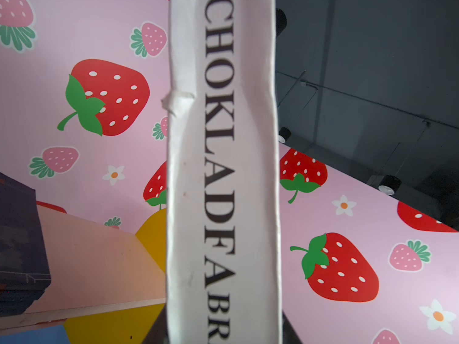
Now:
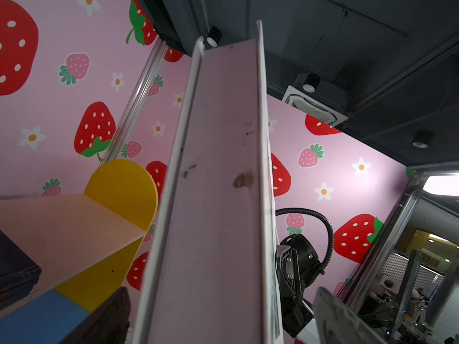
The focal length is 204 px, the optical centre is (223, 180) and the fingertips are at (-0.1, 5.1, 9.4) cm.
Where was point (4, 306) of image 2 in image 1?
out of view
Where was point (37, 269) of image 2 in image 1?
[47, 279]
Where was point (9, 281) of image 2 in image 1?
[10, 280]
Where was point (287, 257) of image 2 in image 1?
out of view
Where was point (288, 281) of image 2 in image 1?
out of view
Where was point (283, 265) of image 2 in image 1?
out of view
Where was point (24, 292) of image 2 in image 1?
[19, 305]
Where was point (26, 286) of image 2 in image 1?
[24, 297]
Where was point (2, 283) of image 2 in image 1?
[0, 278]
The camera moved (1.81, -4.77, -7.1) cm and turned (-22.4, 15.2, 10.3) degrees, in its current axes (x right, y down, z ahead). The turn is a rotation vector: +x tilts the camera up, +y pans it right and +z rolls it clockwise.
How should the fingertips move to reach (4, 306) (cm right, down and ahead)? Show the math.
In image 1: out of view, so can't triangulate
Depth ≈ 20.9 cm
Right of the camera ≈ -22.5 cm
Down from the camera ≈ 12.0 cm
From the fingertips = (right, down, depth) − fingertips = (-22.5, 12.0, 20.9) − (-0.1, 5.1, 9.4) = (-22.4, 6.9, 11.5) cm
Between the fingers? no
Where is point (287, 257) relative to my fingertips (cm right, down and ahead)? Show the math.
In image 1: out of view, so can't triangulate
Depth ≈ 31.1 cm
Right of the camera ≈ 9.8 cm
Down from the camera ≈ 10.9 cm
From the fingertips = (right, down, depth) − fingertips = (9.8, 10.9, 31.1) − (-0.1, 5.1, 9.4) = (9.9, 5.8, 21.7) cm
Between the fingers? no
